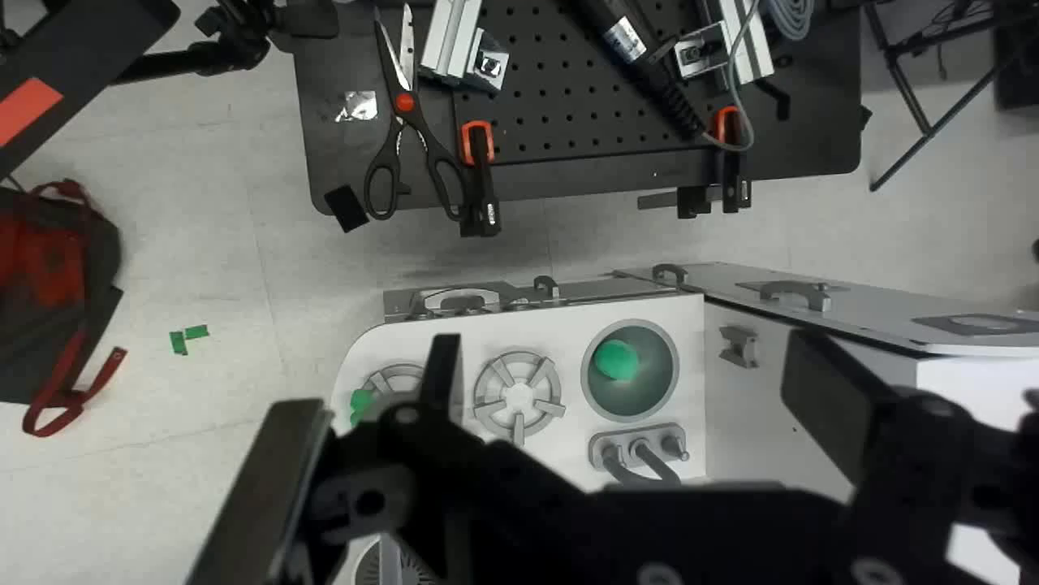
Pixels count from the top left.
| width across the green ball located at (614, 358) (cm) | 7.6 |
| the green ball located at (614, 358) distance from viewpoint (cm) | 95.2 |
